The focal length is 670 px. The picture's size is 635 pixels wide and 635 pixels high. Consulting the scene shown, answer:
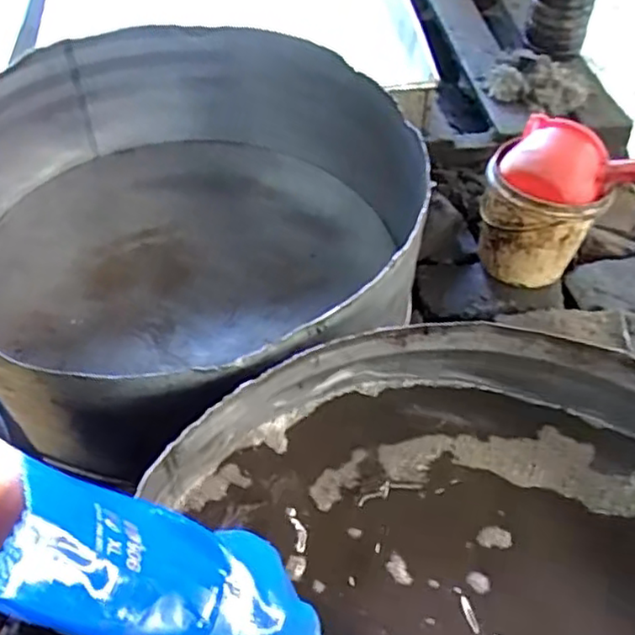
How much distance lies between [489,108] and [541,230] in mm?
304

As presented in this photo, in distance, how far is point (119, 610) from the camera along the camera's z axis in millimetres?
318

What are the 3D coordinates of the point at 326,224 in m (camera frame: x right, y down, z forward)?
(0.012, -0.124, 0.887)

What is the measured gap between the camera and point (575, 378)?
586mm

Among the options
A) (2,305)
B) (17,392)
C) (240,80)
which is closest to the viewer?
(17,392)

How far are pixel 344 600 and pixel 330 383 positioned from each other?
180mm

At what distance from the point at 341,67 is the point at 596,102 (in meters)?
0.52

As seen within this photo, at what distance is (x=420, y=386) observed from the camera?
62.3 centimetres

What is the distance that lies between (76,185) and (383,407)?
54.1cm

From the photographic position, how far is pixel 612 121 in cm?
107.1

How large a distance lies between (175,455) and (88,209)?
49.3 cm

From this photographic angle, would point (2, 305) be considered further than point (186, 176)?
No

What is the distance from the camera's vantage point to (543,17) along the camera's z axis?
3.543 feet

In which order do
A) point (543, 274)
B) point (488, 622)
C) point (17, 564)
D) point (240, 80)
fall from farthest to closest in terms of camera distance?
point (543, 274) → point (240, 80) → point (488, 622) → point (17, 564)

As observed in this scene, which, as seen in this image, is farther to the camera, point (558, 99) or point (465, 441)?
point (558, 99)

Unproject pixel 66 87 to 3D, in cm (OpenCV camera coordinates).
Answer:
(-31.6, -29.0, 83.3)

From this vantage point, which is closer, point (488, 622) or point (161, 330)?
point (488, 622)

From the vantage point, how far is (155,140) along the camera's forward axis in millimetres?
917

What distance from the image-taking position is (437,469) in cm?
56.9

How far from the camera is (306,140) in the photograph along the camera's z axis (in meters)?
0.88

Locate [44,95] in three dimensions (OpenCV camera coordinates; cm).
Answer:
(-34.3, -27.9, 82.9)

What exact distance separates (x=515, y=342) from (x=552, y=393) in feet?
0.23

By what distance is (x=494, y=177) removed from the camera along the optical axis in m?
0.90
